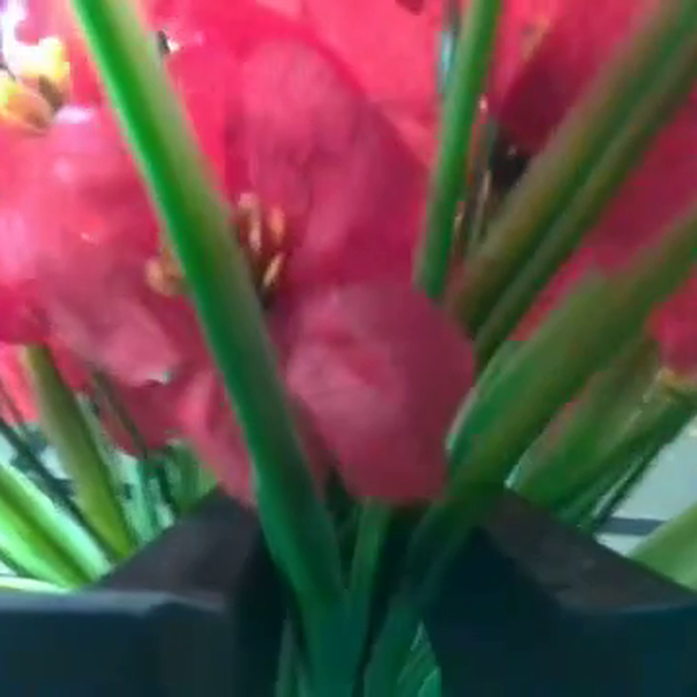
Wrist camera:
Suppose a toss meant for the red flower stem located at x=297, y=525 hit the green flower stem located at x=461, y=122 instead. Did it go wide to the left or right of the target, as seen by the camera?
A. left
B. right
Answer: B.
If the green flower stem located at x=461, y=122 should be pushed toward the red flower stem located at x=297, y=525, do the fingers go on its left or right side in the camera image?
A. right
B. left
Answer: A.
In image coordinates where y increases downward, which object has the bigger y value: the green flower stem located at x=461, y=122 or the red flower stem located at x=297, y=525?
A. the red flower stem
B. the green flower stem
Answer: A.
